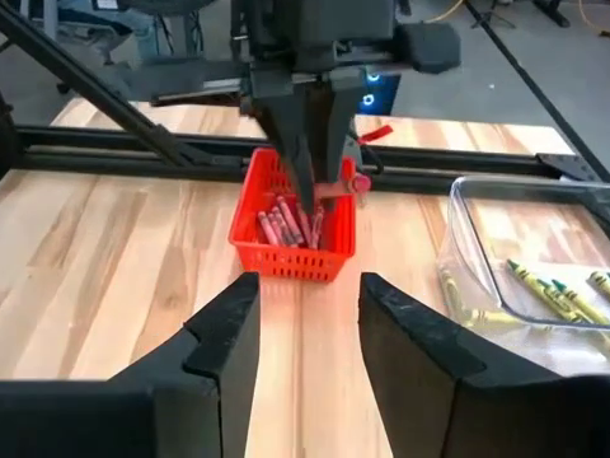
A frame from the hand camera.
1. Swiping on a touchscreen showing this image from the yellow-green crayon seen at [569, 294] straight over to the red crayon seen at [262, 215], would the swipe go right or left?
left
2. If a vertical line swept across the image from right to left, which would it hit last: the red crayon seen at [262, 215] or the yellow-green crayon seen at [569, 294]?
the red crayon
3. If the photo is rotated 90 degrees clockwise, which ends up farther left: the red crayon seen at [262, 215] or the yellow-green crayon seen at [569, 294]?
the yellow-green crayon
